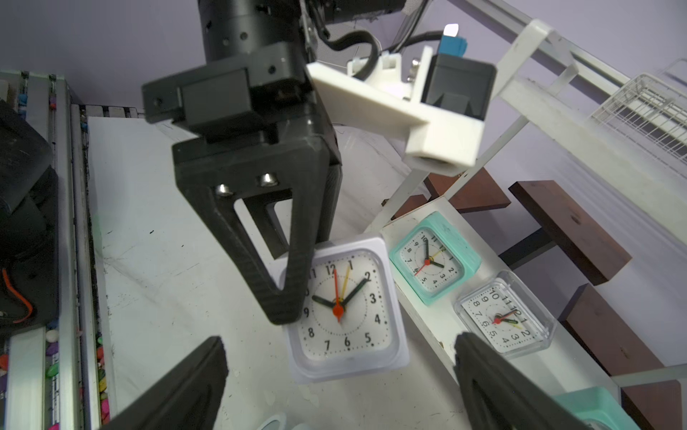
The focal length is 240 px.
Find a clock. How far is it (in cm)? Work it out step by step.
Location: (435, 258)
Edges: (408, 282), (461, 236)
Span in the image = sqrt((461 - 408)^2 + (282 - 236)^2) = 70 px
Actual span: about 6.5 cm
Depth = focal length * actual span / span in the image = 240 * 6.5 / 70 = 22.3 cm
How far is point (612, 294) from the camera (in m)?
0.457
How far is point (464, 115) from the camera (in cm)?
10.7
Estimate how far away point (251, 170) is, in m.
0.102
